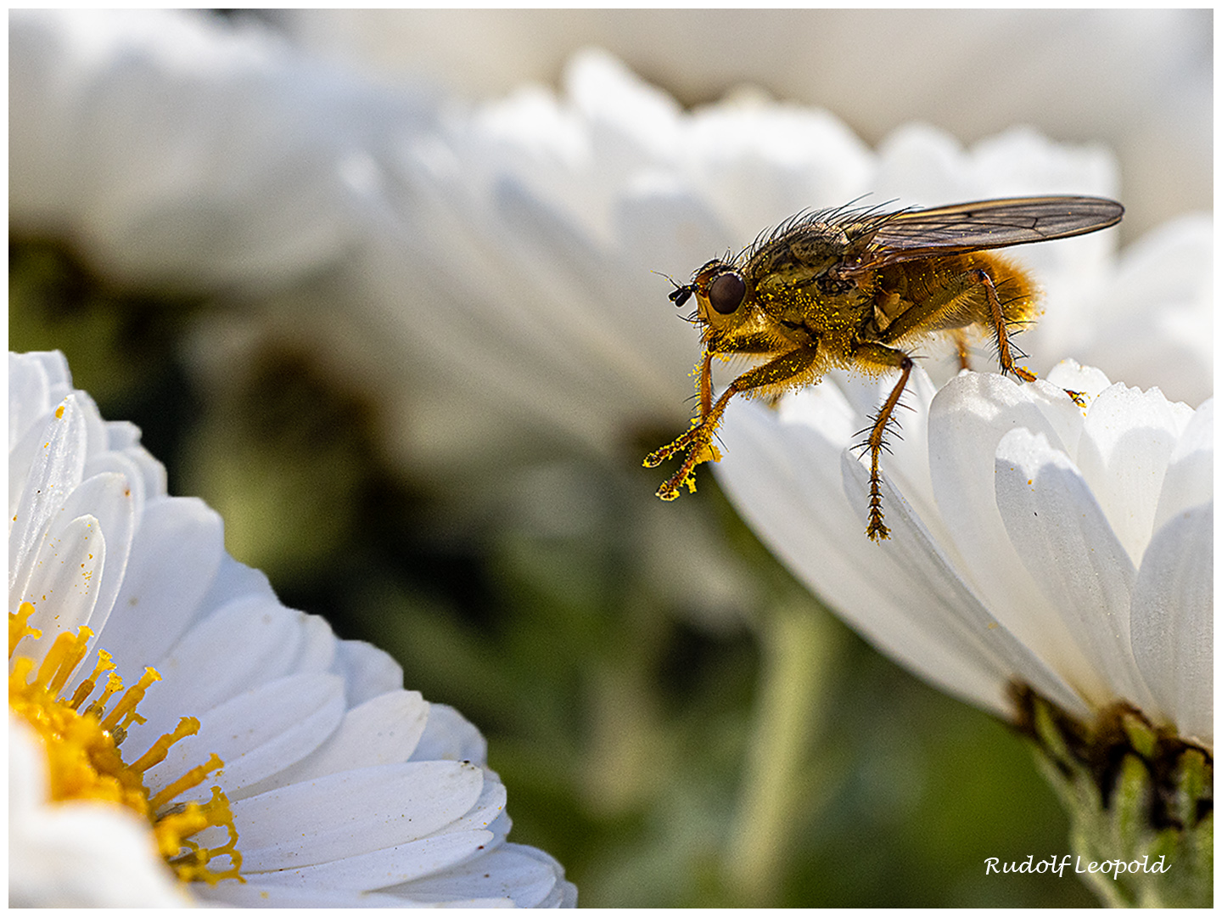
Q: In this picture, how far from the camera is the golden yellow fly?
A: 0.048 meters.
Q: In this picture, how far from the camera is the white daisy flower at column 1010, row 552?
A: 0.042 meters.
Q: In this picture, how far from the camera is the surface at column 1146, row 577?
A: 0.040 meters.
Q: In this picture, how far from the camera is the surface at column 1035, row 542?
A: 0.041 meters.
Q: In this picture, how far from the camera is the surface at column 433, row 767?
A: 0.041 meters.
Q: In this picture, how far from the camera is the surface at column 373, row 686?
A: 0.043 meters.
Q: I need the actual distance from the white daisy flower at column 1010, row 552 to the golden yellow fly at column 866, row 303, not the on-screen one.
A: 0.008 meters.
